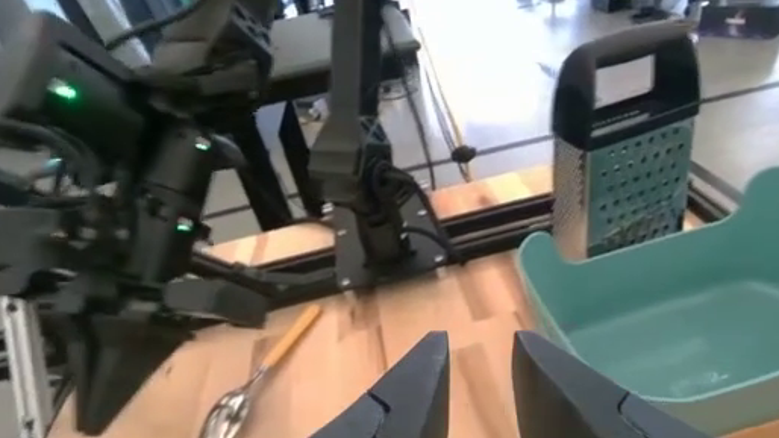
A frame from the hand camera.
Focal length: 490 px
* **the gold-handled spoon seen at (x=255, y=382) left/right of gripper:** Left.
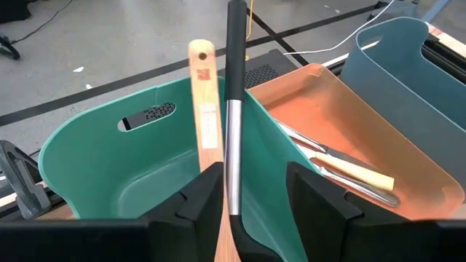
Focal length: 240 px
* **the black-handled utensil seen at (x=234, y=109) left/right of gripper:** Left.
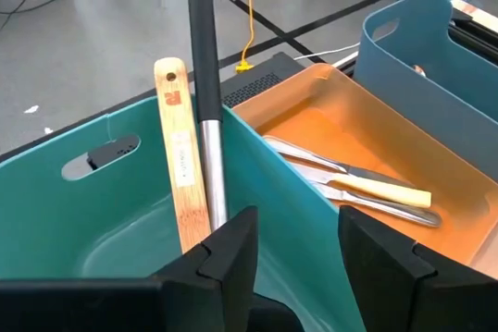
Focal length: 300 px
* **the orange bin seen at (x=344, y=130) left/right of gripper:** Right.
